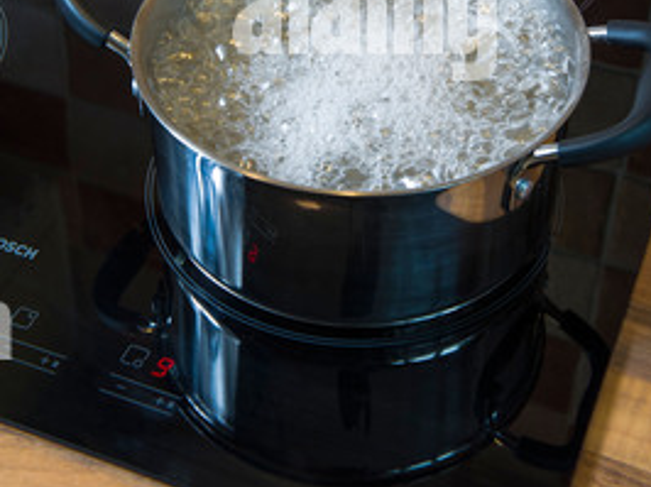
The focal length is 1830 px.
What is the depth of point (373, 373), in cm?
94.3
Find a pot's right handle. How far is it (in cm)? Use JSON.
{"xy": [647, 101], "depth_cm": 93.7}
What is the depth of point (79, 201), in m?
1.033
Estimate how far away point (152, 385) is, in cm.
92.8
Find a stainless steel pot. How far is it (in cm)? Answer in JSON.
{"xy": [338, 223], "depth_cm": 89.8}
